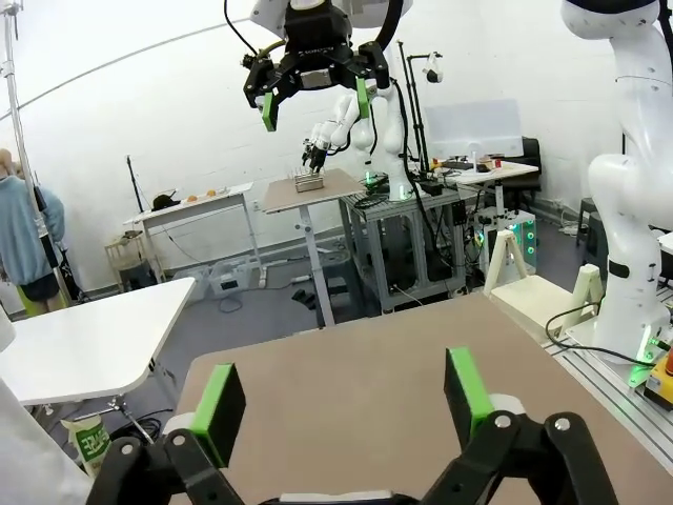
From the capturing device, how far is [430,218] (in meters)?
2.598

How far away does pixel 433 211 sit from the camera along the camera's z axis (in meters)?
2.587

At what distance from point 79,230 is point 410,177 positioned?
3842 mm

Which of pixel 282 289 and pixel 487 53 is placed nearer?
pixel 282 289

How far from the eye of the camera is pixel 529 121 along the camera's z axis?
3.649 m

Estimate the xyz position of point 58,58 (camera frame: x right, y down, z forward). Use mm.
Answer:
(-3275, -2359, 3137)

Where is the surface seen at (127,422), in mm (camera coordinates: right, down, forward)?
(-1199, 925, 1809)

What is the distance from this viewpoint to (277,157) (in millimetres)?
3990

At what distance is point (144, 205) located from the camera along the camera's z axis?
389.1 centimetres

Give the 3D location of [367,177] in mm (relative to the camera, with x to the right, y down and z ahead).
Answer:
(230, -650, 2948)

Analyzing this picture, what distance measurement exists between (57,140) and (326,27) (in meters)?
4.629

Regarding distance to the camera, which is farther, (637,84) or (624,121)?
(624,121)

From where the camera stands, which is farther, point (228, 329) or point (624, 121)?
point (228, 329)

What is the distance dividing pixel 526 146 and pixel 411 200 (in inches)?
71.43

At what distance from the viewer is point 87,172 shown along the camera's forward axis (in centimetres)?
363.5

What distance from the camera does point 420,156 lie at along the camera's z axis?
114.53 inches

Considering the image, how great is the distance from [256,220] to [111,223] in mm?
1730

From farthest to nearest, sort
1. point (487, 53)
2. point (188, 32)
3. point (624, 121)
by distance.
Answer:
point (487, 53) > point (188, 32) > point (624, 121)

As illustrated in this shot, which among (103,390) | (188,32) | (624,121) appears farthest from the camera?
(188,32)

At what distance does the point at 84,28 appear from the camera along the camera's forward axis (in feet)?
10.154

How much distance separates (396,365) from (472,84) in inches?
170.31

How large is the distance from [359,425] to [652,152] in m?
0.621

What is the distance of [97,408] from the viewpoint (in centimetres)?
193.3
